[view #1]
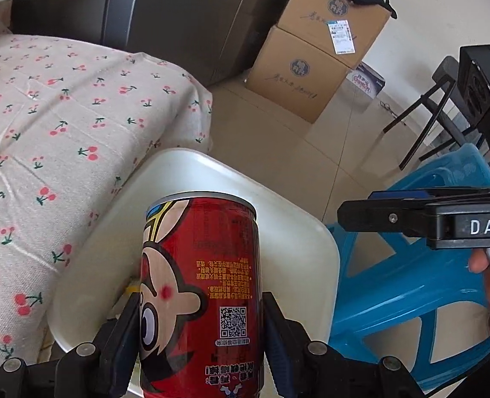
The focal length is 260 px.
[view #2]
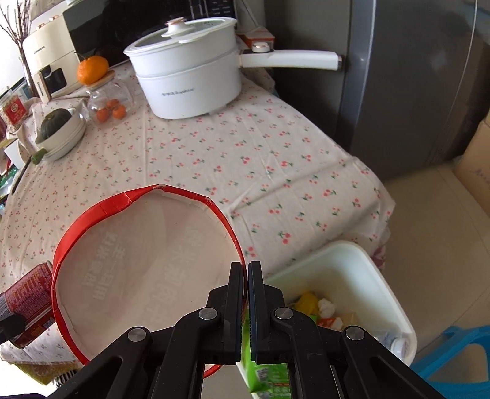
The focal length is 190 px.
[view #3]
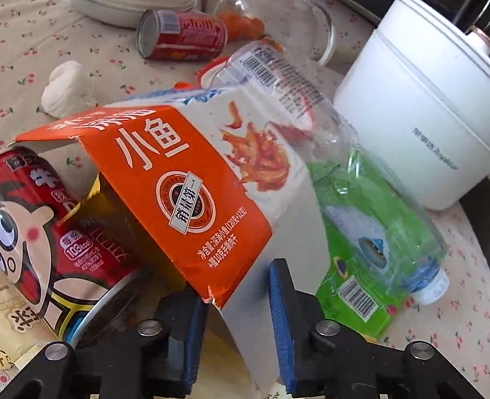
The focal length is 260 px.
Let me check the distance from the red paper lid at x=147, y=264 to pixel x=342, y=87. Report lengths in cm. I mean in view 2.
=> Roughly 50.8 cm.
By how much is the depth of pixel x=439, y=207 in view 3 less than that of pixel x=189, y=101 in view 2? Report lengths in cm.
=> 9.0 cm.
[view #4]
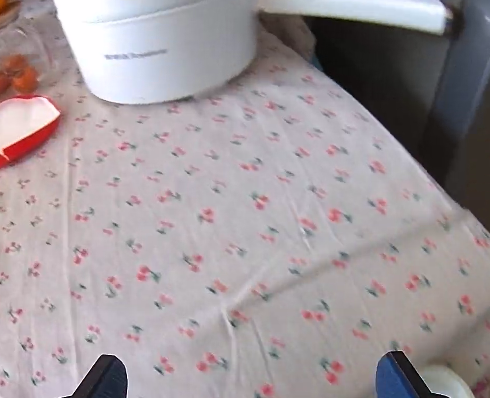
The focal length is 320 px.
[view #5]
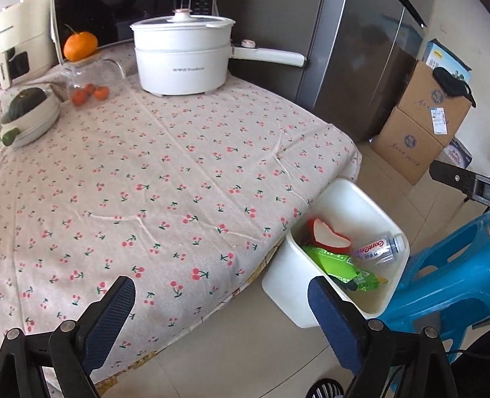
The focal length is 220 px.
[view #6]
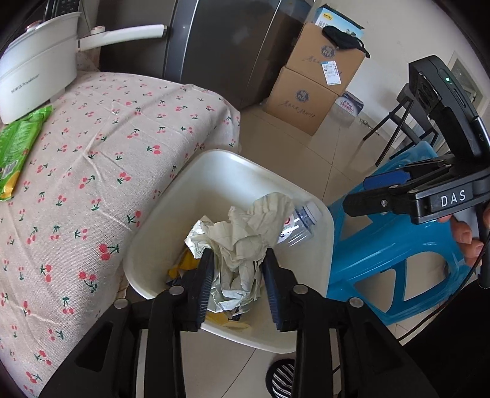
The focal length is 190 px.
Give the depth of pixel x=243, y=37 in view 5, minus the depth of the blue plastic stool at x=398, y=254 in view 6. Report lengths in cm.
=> 37.7 cm.
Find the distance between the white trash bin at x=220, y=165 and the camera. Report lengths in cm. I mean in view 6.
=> Roughly 27.0 cm.
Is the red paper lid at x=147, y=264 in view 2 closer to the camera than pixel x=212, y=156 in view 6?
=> Yes.
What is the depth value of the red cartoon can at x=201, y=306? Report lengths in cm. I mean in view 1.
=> Roughly 8.1 cm.
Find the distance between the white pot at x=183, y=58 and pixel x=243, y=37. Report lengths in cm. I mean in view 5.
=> Roughly 38.5 cm.
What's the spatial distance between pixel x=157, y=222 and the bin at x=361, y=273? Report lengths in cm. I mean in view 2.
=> Roughly 30.5 cm.
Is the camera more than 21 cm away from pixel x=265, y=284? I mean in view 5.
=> Yes.
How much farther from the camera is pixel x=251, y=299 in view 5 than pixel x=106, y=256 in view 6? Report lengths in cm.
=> 40.5 cm.
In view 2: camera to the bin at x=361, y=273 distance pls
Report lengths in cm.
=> Roughly 28.4 cm.
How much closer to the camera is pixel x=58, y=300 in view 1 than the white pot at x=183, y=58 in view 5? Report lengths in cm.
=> 25.7 cm.
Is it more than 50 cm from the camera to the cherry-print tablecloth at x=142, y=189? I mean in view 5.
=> No.
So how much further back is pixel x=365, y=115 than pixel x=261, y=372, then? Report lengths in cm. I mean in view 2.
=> Roughly 21.7 cm.
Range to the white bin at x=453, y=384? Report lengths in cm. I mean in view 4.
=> Roughly 22.9 cm.
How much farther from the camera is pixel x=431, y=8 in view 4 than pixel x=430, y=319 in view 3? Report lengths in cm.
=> 7.2 cm.
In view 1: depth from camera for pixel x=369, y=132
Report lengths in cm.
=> Roughly 143.6 cm.
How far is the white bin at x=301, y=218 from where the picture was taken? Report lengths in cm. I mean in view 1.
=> Roughly 27.6 cm.
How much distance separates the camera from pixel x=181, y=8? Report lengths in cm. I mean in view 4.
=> Roughly 29.3 cm.
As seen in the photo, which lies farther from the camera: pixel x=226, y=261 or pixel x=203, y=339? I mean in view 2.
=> Pixel x=226, y=261.
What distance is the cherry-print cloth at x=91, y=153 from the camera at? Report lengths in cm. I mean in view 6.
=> Roughly 15.0 cm.
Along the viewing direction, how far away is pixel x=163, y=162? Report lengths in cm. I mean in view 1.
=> Roughly 24.3 cm.
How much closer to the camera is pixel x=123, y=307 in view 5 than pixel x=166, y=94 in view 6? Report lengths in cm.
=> 15.3 cm.
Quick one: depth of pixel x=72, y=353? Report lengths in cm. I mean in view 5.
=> Roughly 4.2 cm.
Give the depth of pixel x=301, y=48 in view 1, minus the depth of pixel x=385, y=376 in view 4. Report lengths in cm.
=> 76.5 cm.
